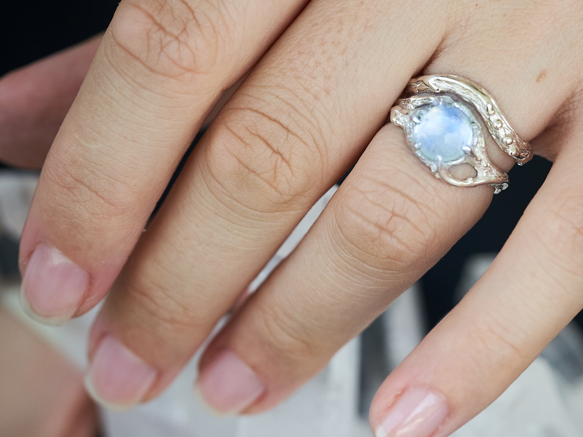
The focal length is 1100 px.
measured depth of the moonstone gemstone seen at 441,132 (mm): 155
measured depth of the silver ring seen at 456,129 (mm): 155
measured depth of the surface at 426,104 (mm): 157
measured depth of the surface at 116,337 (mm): 174
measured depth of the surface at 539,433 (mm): 206
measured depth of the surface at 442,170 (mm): 158
